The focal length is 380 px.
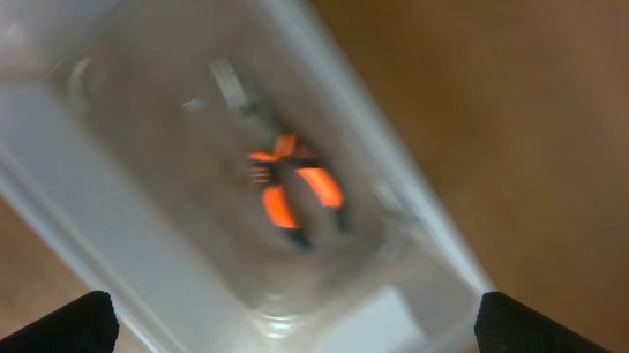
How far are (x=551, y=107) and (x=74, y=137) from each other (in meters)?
0.39

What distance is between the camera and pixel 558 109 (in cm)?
32.1

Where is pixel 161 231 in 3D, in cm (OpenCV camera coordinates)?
(-13.1, 4.7, 31.2)

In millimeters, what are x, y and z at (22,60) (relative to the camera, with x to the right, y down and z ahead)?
(-207, -82, 252)

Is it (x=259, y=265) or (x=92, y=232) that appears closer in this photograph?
(x=92, y=232)

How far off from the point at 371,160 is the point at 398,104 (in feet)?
0.17

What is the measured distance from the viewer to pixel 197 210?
1.025 ft

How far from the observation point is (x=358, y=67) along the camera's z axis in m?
0.30

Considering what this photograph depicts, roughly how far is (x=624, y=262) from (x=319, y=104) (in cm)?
31.5

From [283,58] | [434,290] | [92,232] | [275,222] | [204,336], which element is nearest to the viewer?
[92,232]

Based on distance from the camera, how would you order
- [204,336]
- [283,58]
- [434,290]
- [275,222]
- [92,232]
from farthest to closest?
[434,290], [275,222], [283,58], [204,336], [92,232]

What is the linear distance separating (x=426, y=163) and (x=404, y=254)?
0.08 m

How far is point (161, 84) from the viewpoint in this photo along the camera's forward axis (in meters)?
0.29

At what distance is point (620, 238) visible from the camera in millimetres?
349

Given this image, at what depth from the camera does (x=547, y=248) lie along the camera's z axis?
1.135ft

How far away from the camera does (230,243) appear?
1.052 ft

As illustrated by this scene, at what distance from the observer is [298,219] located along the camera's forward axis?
32.1 centimetres

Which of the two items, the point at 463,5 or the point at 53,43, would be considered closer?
the point at 53,43

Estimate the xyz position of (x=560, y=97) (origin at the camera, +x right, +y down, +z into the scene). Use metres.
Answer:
(0.203, -0.066, 0.319)

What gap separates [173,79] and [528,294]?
14.37 inches

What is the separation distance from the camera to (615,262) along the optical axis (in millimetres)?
354

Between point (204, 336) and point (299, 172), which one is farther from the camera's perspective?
point (299, 172)

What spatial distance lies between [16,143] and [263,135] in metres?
0.17
